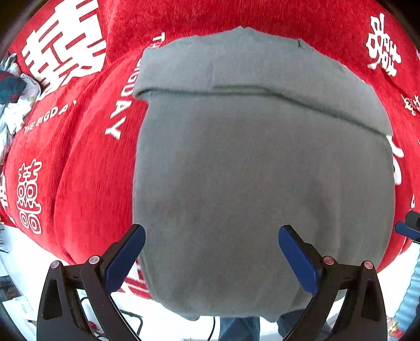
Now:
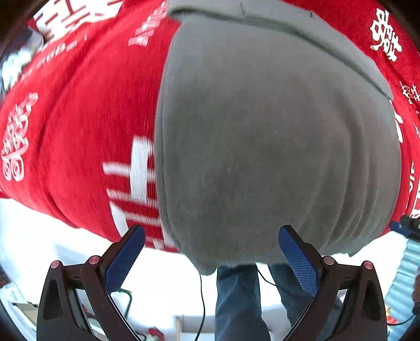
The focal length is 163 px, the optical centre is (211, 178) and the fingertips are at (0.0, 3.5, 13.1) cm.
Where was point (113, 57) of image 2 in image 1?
[95, 148]
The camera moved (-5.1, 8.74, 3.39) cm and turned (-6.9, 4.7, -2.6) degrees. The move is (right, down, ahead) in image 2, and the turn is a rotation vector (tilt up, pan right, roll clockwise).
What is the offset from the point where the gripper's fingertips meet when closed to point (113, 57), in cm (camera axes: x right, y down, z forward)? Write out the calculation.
Match in image 1: (95, 148)
Lens distortion: too large to triangulate
Estimated depth ≈ 13.8 cm
Right of the camera ≈ -12.9 cm
Down from the camera ≈ -16.0 cm
Offset = (right, down, depth) - fingertips = (-12.9, -16.0, 13.8) - (0.0, 3.5, 13.1) = (-12.9, -19.5, 0.7) cm
If I closed now, would that point be between the fingertips? no
